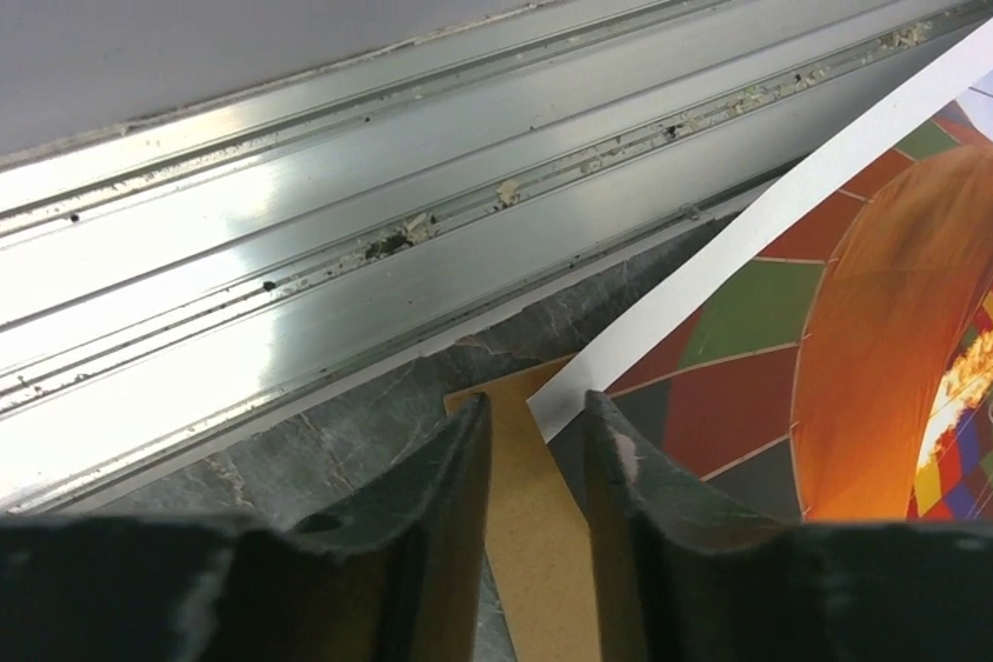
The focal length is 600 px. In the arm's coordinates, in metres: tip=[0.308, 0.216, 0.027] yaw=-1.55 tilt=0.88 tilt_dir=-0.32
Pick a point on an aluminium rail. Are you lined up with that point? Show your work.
Aluminium rail: at (364, 207)
Spot straight below the gripper: (516, 397)
Error right in the picture: about -0.036 m
Error up in the picture: about 0.052 m
Picture right, in the arm's axes = (cos(yaw), sin(yaw)) = (cos(-1.55), sin(-1.55)) = (0.021, -1.000)
Picture up, in the arm's axes = (-sin(yaw), cos(yaw)) = (1.000, 0.021)
Move = error right * picture right + error up * picture up = -0.036 * (0.021, -1.000) + 0.052 * (1.000, 0.021) = (0.051, 0.037) m
New position = tip + move = (0.308, 0.216) + (0.051, 0.037) = (0.359, 0.253) m
Distance to move = sqrt(0.051^2 + 0.037^2) = 0.063 m
Lined up (within 0.02 m)? 0.063 >= 0.02, so no
